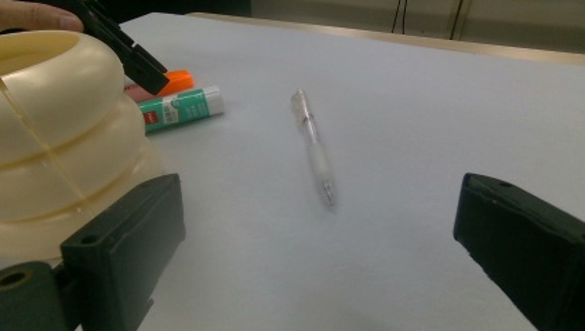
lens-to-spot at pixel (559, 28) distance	1.147 meters
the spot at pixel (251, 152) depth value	0.231 meters
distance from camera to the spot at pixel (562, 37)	1.161 meters
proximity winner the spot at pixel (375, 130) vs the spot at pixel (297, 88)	The spot at pixel (375, 130)
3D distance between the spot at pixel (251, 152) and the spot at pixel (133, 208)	0.165 meters
